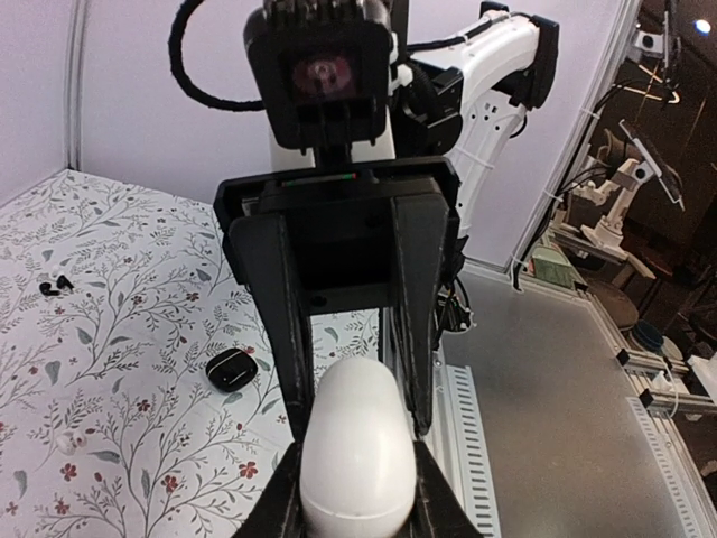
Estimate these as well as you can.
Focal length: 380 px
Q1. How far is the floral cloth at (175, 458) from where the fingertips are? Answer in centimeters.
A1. 28.3 centimeters

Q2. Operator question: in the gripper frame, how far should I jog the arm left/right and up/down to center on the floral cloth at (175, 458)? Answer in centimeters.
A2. left 16.3 centimeters and down 19.6 centimeters

